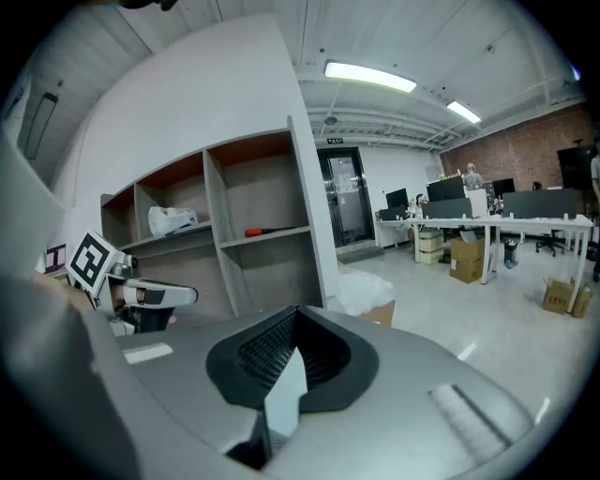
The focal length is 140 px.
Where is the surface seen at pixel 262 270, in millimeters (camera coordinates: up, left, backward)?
(-117, 131, -487)

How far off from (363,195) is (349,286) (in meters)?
3.19

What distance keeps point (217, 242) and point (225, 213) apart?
0.382 ft

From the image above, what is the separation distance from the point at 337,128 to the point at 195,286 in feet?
11.55

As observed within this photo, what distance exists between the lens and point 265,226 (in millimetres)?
473

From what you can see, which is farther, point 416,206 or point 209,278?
point 416,206

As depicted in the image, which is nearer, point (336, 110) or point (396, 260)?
point (336, 110)

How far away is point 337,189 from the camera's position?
3.25 meters

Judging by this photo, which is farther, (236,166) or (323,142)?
(323,142)

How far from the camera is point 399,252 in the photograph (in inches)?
109.30

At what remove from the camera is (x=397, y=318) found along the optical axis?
3.607 ft

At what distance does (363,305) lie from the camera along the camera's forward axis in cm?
60.4

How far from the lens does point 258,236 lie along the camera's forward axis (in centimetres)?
34.6

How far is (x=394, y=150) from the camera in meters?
3.09

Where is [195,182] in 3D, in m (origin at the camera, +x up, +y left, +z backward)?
(0.208, 0.392, -0.441)

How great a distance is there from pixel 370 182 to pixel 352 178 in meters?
0.48

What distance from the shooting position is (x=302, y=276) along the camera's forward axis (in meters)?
0.49

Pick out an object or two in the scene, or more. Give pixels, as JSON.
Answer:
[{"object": "panel", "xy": [431, 412]}]
